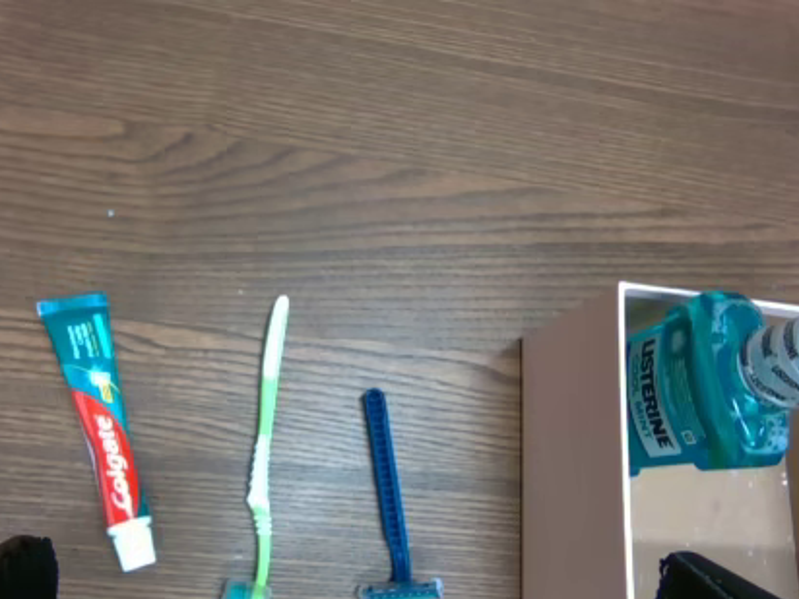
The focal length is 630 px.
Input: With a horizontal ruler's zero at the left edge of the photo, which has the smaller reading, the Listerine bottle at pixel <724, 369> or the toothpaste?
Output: the toothpaste
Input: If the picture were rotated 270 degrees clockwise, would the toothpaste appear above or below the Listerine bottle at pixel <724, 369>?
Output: below
